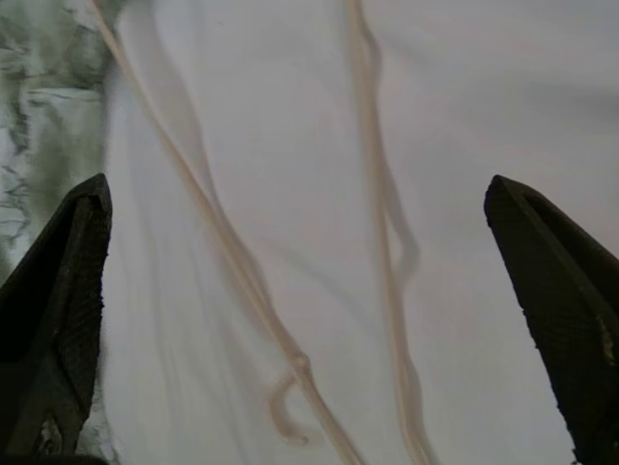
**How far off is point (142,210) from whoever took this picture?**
24.9 centimetres

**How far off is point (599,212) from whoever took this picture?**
13.7 centimetres

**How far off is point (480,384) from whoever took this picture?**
16.3 centimetres

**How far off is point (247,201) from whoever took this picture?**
19.9 centimetres

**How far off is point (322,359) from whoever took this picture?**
19.4 centimetres

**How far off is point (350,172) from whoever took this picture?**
17.1 centimetres

